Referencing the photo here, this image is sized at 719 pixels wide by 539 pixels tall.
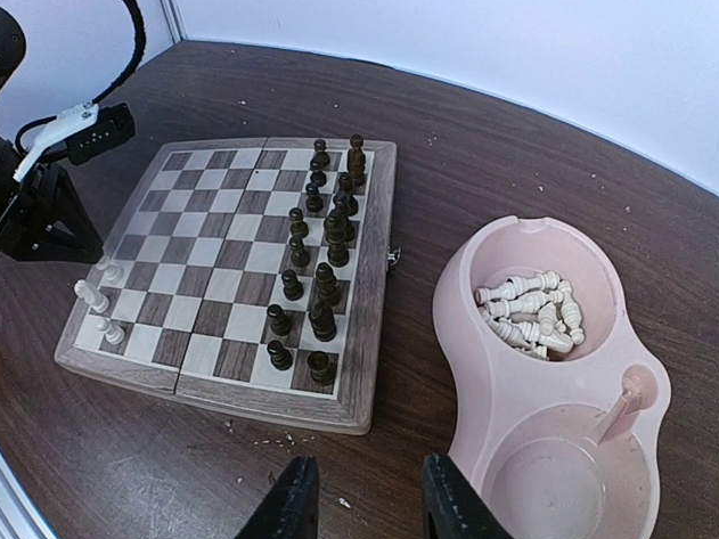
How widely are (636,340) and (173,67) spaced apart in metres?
0.802

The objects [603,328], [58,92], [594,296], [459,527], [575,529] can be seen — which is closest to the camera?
[459,527]

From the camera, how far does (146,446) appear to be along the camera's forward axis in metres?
0.254

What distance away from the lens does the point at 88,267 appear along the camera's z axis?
35.4cm

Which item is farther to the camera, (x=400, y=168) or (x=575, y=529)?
(x=400, y=168)

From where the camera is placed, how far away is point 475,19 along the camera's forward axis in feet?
1.447

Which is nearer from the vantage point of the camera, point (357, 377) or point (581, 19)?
point (357, 377)

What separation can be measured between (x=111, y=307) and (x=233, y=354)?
0.135 m

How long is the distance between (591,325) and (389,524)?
21.7cm

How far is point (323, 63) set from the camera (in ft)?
1.834

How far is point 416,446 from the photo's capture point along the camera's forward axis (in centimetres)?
25.3

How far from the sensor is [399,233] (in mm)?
358

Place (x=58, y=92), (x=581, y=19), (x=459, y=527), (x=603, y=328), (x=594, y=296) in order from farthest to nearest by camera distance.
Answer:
(x=58, y=92), (x=581, y=19), (x=594, y=296), (x=603, y=328), (x=459, y=527)

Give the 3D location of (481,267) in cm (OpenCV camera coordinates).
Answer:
(9.8, -0.2, 30.2)

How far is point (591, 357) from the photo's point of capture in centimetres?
22.8

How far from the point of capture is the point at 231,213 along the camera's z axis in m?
0.347

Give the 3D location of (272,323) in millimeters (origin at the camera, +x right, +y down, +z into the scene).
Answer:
(-62, 38, 271)

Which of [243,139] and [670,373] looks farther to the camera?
[243,139]

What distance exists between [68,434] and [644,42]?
756 mm

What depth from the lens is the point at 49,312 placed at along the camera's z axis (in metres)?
0.324

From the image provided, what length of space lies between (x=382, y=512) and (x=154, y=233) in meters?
0.315

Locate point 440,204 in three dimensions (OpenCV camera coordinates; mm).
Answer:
(80, -65, 376)

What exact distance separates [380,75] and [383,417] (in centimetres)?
47.4
